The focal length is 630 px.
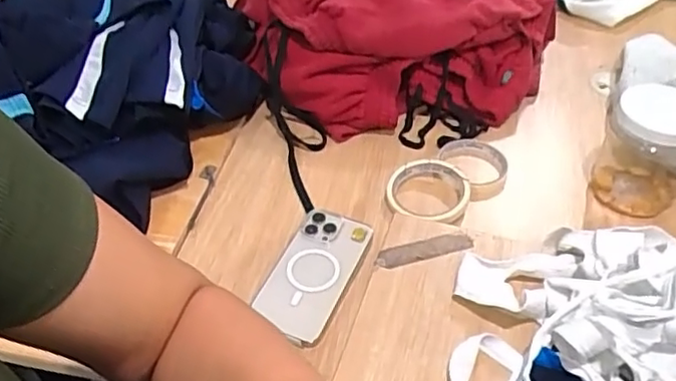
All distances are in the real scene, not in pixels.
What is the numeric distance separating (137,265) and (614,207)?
0.583 metres

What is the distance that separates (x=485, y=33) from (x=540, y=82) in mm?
145

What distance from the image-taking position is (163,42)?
0.770m

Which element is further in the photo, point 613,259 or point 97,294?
point 613,259

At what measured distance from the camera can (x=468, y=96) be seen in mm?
847

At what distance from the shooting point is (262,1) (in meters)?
0.913

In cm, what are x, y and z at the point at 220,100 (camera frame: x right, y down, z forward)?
(-14.0, -10.7, 75.4)

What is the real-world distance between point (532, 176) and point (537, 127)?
10.4cm

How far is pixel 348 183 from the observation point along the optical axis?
771 mm

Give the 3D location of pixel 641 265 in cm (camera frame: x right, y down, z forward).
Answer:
(25.6, 6.3, 53.5)

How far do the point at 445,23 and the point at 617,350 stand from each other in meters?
0.475

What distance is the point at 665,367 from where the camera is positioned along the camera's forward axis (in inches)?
18.75

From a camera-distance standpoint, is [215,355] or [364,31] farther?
[364,31]

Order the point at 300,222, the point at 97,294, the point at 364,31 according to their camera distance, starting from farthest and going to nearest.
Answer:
the point at 364,31, the point at 300,222, the point at 97,294

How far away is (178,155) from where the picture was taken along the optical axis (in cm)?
73.7

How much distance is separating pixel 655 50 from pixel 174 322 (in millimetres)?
772

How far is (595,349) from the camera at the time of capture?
0.474 meters

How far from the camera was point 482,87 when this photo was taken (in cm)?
84.3

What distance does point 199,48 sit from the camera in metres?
0.782

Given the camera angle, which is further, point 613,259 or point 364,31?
point 364,31

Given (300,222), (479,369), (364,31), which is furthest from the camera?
(364,31)

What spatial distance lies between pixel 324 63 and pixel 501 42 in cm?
23.7

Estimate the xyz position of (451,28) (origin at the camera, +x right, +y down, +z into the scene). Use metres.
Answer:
(0.143, -0.204, 0.797)
